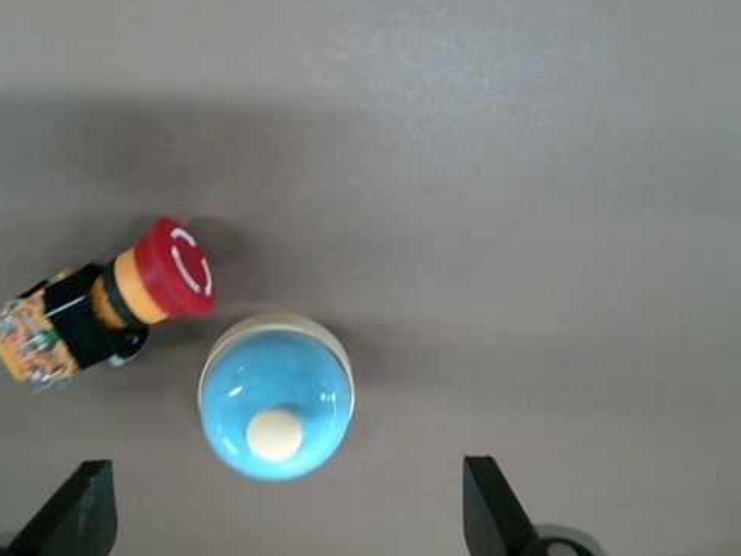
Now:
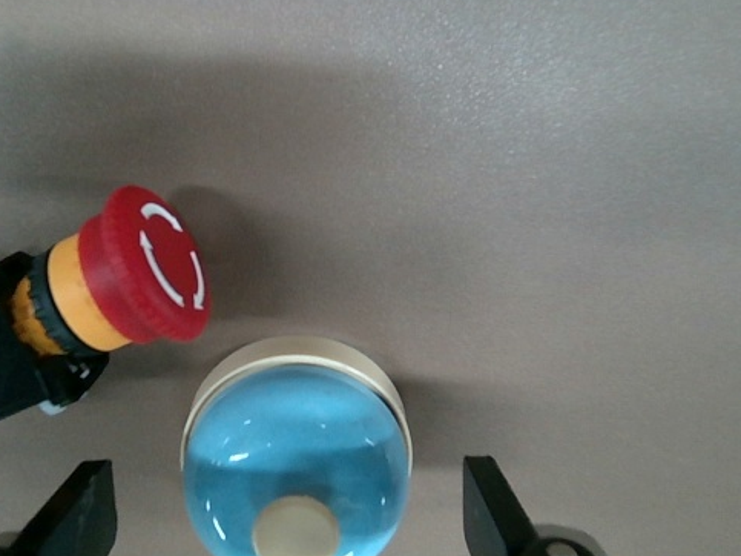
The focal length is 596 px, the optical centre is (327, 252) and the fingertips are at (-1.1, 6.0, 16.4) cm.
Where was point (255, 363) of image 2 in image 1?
[247, 330]
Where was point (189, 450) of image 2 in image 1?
[204, 388]
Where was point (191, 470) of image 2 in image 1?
[205, 400]
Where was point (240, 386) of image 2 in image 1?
[238, 345]
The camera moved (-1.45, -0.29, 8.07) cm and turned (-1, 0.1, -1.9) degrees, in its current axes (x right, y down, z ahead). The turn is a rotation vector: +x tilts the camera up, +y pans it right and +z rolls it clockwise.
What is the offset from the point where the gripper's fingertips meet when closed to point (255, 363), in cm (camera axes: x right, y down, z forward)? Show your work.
Same point in image 1: (247, 330)
Lens distortion: small
Corrected for the turn = (247, 330) rotated by (1, -0.1, 1.9) degrees = (244, 317)
Shift in y = 317 - 363 = -46 px
Pixels from centre = 317 - 252 = 65 px
Depth = (focal length * move down - pixels from centre * move ahead) / shift = (596 * (-0.29) - 65 * 8.07) / (-46) = (-172.84 - 524.55) / (-46) = -697.39 / (-46) = 15.2 cm
Right of the camera = (x - centre x) * depth / focal length = (255 - 327) * 15.2 / 596 = -1.8 cm
Down from the camera = (y - centre y) * depth / focal length = (363 - 252) * 15.2 / 596 = 2.8 cm
Offset = (right, down, depth) - fingertips = (-1.8, 2.8, 15.2) - (-1.1, 6.0, 16.4) = (-0.7, -3.2, -1.2) cm
Between the fingers? no
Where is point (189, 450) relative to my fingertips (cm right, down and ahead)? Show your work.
Same point in image 1: (204, 388)
Lens distortion: small
Corrected for the turn = (204, 388) rotated by (1, -0.1, 1.9) degrees = (199, 373)
Shift in y = 373 - 450 = -77 px
Pixels from centre = 373 - 252 = 121 px
Depth = (focal length * move down - pixels from centre * move ahead) / shift = (596 * (-0.29) - 121 * 8.07) / (-77) = (-172.84 - 976.47) / (-77) = -1149.31 / (-77) = 14.9 cm
Right of the camera = (x - centre x) * depth / focal length = (189 - 327) * 14.9 / 596 = -3.5 cm
Down from the camera = (y - centre y) * depth / focal length = (450 - 252) * 14.9 / 596 = 5.0 cm
Offset = (right, down, depth) - fingertips = (-3.5, 5.0, 14.9) - (-1.1, 6.0, 16.4) = (-2.4, -1.0, -1.5) cm
Between the fingers? maybe
